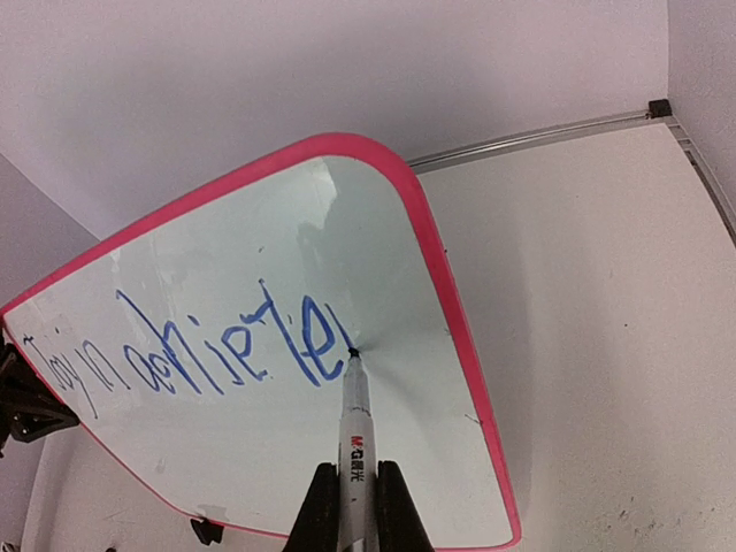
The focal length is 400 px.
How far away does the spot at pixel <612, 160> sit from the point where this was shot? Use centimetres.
39.0 centimetres

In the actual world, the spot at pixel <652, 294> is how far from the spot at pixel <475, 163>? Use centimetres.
27.9 centimetres

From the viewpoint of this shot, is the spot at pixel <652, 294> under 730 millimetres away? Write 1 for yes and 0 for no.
1

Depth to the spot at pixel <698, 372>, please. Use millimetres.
237 millimetres

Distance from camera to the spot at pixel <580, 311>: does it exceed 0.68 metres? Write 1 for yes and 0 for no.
0

